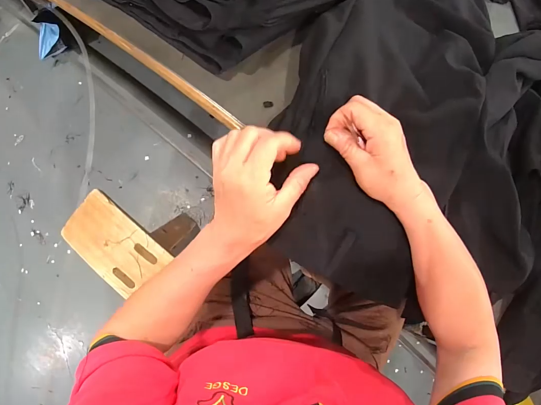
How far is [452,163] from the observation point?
0.32m

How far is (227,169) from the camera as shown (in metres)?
0.27

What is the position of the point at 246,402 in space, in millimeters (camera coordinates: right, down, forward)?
(-10, 153, 203)

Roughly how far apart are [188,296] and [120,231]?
32.9 centimetres

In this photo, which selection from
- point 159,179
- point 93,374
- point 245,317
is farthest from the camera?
point 159,179

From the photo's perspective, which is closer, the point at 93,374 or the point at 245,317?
the point at 93,374

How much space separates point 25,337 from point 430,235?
144.3 cm

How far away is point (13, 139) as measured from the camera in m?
0.98

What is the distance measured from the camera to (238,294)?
0.46 metres

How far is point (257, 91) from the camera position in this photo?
0.33 meters

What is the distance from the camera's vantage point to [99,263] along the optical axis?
539 millimetres

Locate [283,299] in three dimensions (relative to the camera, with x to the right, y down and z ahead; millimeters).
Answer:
(26, 164, 513)

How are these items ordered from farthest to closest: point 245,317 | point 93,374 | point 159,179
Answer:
point 159,179 → point 245,317 → point 93,374

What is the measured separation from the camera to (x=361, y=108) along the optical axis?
272 millimetres

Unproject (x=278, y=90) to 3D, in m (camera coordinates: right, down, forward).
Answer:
(0.012, -0.122, 0.327)

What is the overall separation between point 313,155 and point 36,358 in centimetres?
137.5

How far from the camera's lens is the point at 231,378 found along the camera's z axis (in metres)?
0.23

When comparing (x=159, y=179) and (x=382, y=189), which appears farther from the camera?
(x=159, y=179)

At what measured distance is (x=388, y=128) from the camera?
259mm

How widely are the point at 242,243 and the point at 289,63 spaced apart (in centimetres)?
20.8

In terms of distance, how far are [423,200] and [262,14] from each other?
240 millimetres

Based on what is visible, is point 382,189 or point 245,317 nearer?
point 382,189

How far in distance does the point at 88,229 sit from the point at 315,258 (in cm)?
46.0
